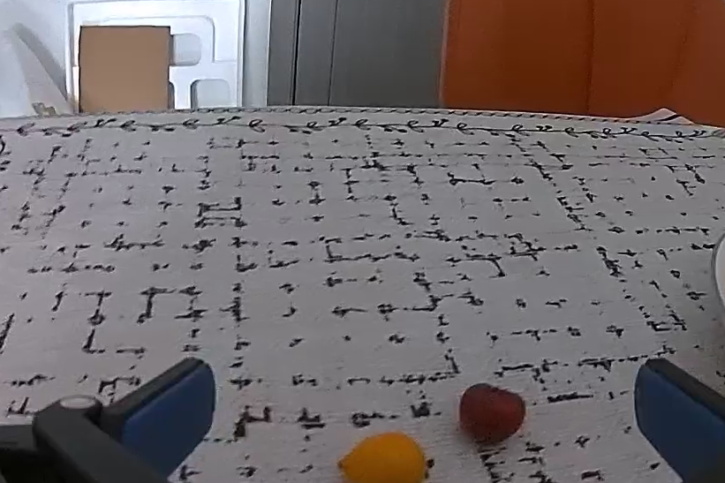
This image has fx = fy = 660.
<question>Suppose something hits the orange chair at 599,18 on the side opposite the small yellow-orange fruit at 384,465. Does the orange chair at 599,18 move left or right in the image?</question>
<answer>Left.</answer>
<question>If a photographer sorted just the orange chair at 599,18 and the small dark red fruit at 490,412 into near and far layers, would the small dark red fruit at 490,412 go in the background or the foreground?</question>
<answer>The foreground.</answer>
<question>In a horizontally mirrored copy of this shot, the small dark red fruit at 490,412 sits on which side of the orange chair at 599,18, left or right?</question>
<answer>Right.</answer>
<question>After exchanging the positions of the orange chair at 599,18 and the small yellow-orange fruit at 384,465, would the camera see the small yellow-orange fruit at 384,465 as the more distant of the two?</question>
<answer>Yes.</answer>
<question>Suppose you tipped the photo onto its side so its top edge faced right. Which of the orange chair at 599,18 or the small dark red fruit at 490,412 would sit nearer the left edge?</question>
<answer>The small dark red fruit.</answer>
